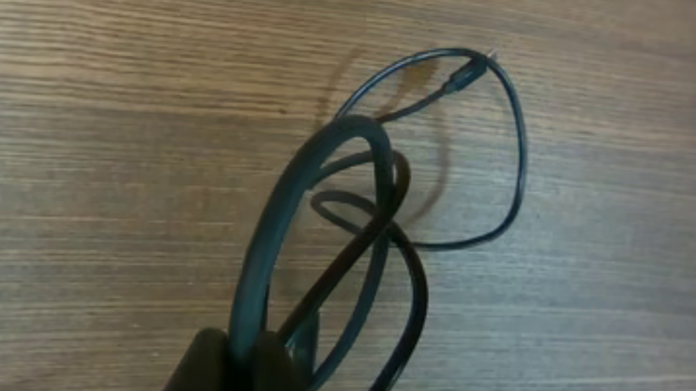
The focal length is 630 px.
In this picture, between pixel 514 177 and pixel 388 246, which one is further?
pixel 514 177

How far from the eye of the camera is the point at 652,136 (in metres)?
0.358

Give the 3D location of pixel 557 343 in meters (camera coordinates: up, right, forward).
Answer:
(-0.073, 0.102, 0.342)

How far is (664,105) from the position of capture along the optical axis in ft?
1.182

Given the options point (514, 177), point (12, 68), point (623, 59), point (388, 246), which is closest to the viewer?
point (12, 68)

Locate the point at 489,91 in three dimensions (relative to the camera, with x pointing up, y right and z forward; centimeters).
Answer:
(5.1, 6.7, 31.6)

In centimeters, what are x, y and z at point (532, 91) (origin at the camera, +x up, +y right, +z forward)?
(5.2, 8.9, 32.6)

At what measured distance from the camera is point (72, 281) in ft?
0.800

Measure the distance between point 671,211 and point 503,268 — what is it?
0.353 ft

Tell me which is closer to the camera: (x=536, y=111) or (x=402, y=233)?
(x=402, y=233)

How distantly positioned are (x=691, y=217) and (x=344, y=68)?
0.703 ft

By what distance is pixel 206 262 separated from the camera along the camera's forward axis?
26.6 centimetres

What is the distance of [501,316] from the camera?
32.8cm

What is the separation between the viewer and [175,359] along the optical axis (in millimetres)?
264

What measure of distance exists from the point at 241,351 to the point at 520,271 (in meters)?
0.262

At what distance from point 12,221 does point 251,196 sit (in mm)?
98

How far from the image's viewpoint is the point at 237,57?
0.265 m

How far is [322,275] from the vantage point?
28.0cm

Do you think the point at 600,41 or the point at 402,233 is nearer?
the point at 402,233

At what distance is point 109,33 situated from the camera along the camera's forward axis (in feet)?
0.793

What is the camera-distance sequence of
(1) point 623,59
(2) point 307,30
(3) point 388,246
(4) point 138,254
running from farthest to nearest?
(1) point 623,59
(3) point 388,246
(2) point 307,30
(4) point 138,254

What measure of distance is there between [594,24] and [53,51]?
10.47 inches

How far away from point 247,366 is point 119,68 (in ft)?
0.634
